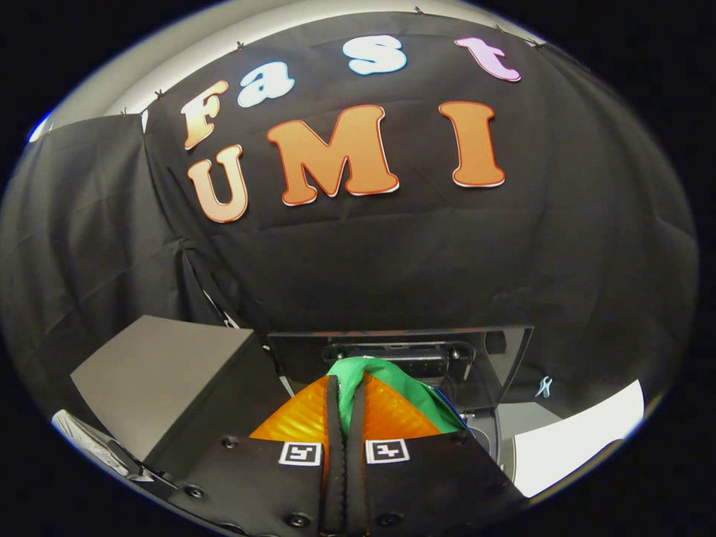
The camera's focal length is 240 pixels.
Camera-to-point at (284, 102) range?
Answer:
23.0 inches
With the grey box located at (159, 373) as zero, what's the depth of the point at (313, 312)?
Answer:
28.3 inches
